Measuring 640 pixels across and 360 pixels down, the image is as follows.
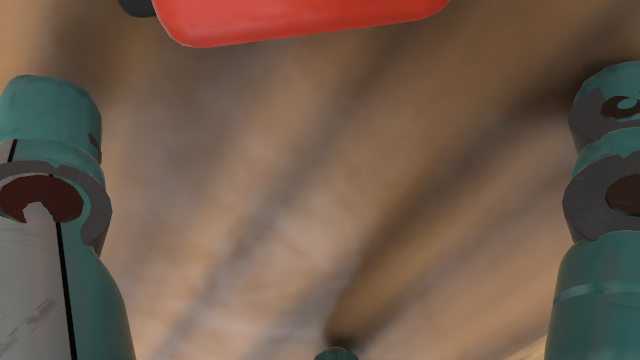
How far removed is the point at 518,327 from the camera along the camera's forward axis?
0.532 feet

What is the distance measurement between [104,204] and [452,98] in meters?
0.087

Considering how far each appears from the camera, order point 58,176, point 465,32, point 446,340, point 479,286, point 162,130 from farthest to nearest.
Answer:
1. point 446,340
2. point 479,286
3. point 162,130
4. point 465,32
5. point 58,176

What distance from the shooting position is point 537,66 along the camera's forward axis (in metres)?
0.101

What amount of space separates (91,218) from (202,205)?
65mm

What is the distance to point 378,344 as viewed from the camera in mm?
177

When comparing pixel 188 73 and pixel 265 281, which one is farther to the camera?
pixel 265 281

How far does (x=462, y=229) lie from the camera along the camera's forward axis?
0.440 ft

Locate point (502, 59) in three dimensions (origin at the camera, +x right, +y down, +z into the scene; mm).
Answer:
(46, -30, 101)

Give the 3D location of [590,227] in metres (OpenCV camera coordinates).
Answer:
(0.045, 0.008, 0.067)

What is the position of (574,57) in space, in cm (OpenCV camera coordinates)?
(6.3, -3.0, 9.9)

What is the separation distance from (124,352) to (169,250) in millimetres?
95

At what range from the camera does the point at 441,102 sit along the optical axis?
109 millimetres

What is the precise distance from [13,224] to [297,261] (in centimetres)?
9.8

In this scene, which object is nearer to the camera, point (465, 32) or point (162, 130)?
point (465, 32)

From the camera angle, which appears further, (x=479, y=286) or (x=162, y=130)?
(x=479, y=286)

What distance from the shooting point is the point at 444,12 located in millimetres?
95

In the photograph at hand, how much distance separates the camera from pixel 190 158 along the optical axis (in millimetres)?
126

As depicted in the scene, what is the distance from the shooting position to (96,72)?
4.40 inches

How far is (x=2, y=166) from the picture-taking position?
0.235ft

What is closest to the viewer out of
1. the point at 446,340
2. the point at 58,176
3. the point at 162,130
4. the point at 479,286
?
the point at 58,176

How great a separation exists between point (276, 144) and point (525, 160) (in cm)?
7.3

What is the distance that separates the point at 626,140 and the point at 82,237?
100mm
